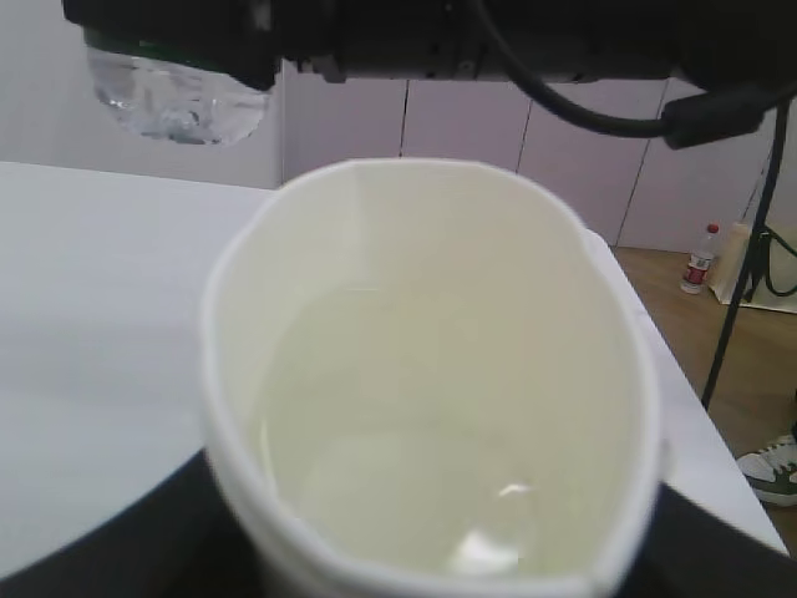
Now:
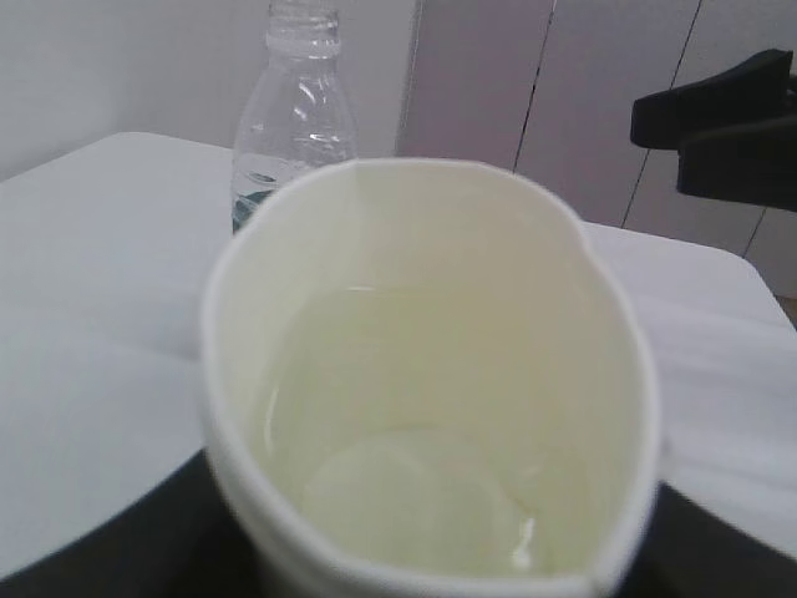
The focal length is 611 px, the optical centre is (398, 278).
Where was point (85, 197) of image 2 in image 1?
out of view
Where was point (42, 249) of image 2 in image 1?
out of view
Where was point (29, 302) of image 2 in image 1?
out of view
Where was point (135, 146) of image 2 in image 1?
out of view
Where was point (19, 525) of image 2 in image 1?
out of view
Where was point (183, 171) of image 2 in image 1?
out of view
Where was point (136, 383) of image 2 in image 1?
out of view
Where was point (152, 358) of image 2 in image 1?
out of view
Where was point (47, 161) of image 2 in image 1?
out of view
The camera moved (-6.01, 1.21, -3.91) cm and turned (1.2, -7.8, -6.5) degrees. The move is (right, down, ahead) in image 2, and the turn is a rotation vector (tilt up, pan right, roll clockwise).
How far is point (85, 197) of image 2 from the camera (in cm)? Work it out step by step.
Same point in image 1: out of view, so can't triangulate
Estimated depth: about 45.4 cm
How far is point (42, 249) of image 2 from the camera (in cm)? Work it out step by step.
Same point in image 1: out of view, so can't triangulate
Estimated depth: about 38.4 cm
